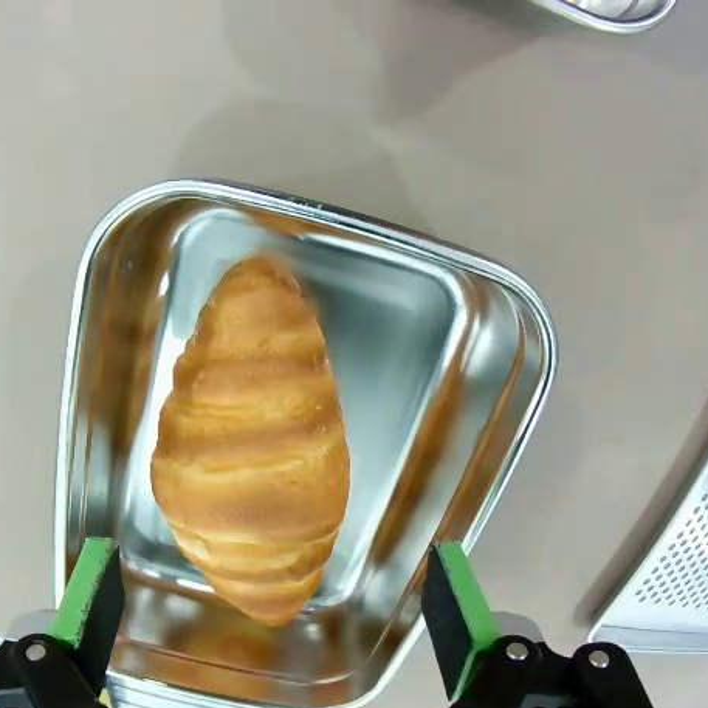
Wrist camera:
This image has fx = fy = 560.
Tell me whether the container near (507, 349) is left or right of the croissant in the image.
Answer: Right.
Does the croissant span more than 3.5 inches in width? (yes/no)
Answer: No.
